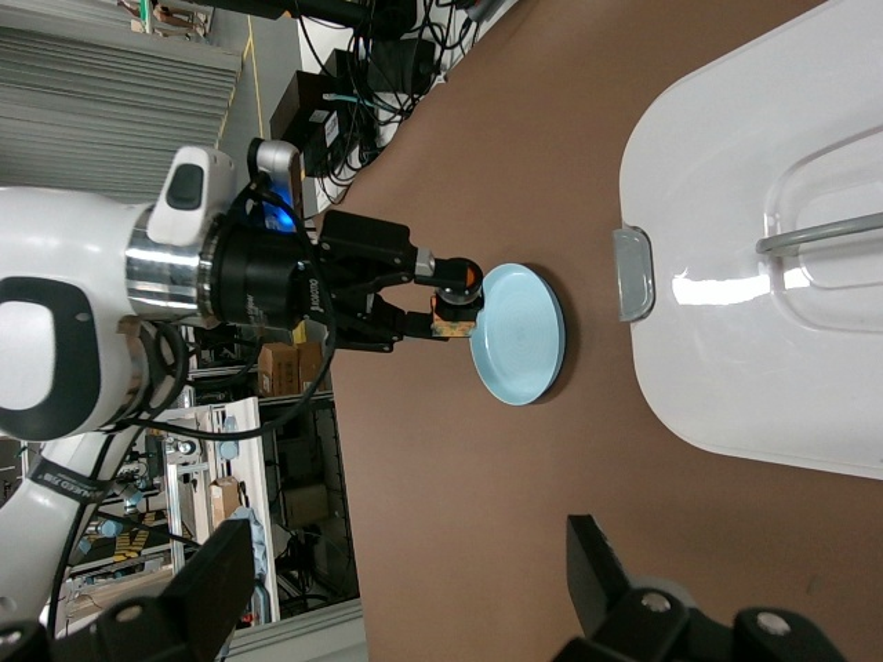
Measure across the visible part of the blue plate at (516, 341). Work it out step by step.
Real size ≈ 17.7 cm
Opposite edges: (504, 401), (534, 274)
Size in the image = √((534 − 504)² + (401 − 274)²) = 130 px
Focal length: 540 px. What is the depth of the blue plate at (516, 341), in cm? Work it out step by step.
Depth = focal length × real size / size in the image = 540 × 17.7 / 130 = 73.5 cm
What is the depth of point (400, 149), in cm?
96.2
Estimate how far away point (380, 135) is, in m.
1.039
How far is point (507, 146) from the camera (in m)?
0.711
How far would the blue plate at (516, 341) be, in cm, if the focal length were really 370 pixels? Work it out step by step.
Depth = focal length × real size / size in the image = 370 × 17.7 / 130 = 50.4 cm
